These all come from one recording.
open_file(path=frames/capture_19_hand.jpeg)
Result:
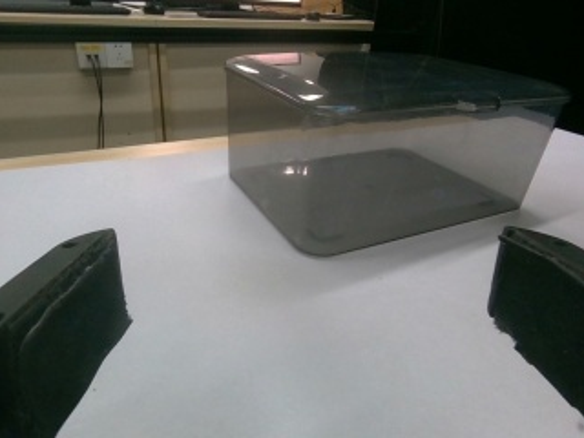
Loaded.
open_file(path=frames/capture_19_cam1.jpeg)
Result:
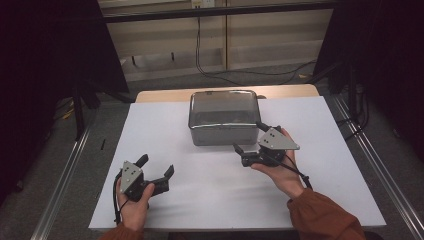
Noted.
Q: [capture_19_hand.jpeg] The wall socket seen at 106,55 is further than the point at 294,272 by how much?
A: 99.2 cm
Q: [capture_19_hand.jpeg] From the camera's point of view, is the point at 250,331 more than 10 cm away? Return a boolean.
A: true
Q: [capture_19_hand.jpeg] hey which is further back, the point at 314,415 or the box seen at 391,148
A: the box seen at 391,148
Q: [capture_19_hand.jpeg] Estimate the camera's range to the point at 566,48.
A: 107.6 cm
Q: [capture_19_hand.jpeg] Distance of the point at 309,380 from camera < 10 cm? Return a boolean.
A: false
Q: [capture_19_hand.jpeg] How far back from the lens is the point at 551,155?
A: 49.7 cm
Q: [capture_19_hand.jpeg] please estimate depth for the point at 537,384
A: 19.2 cm
